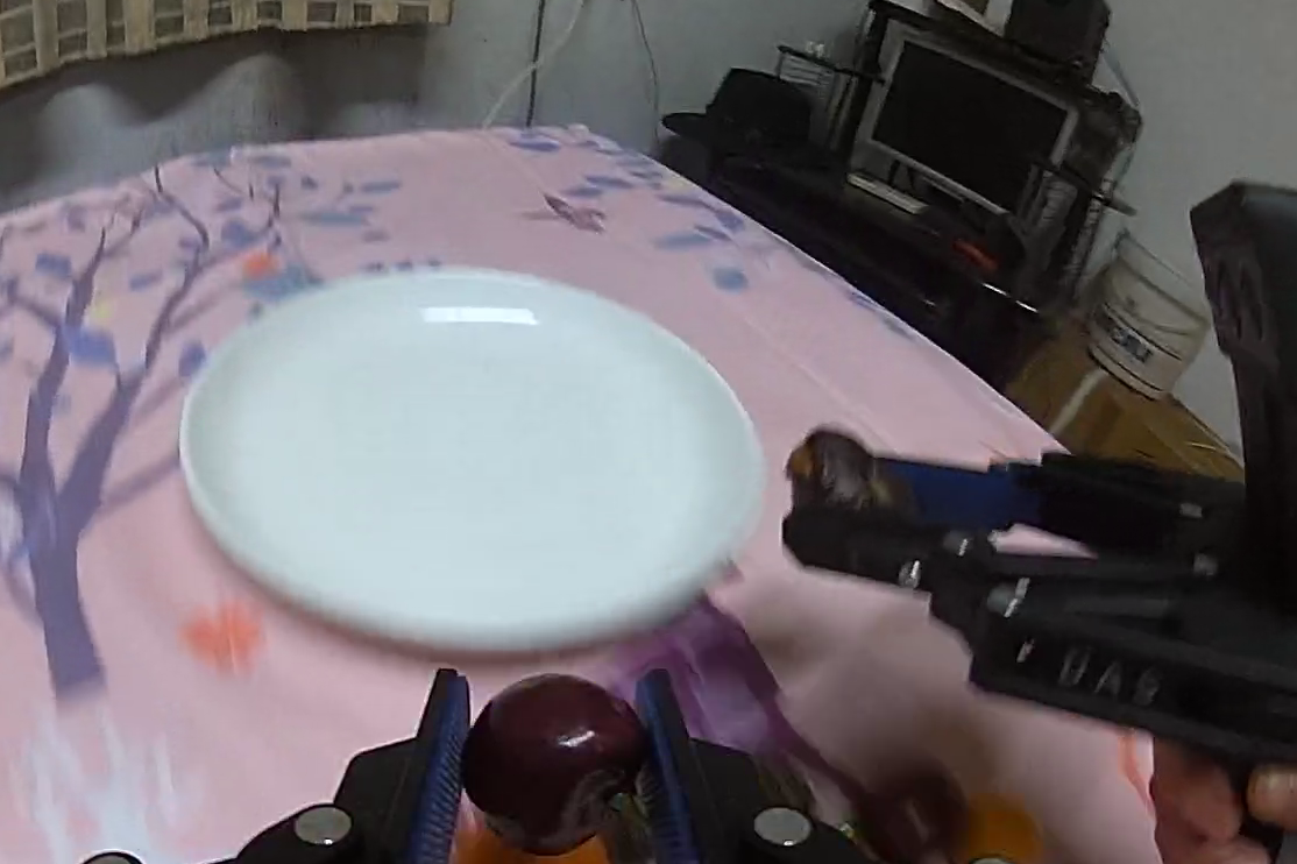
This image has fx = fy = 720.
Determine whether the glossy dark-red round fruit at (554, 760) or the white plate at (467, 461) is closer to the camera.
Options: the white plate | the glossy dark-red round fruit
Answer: the glossy dark-red round fruit
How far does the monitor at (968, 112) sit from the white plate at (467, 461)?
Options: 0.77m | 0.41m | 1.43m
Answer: 1.43m
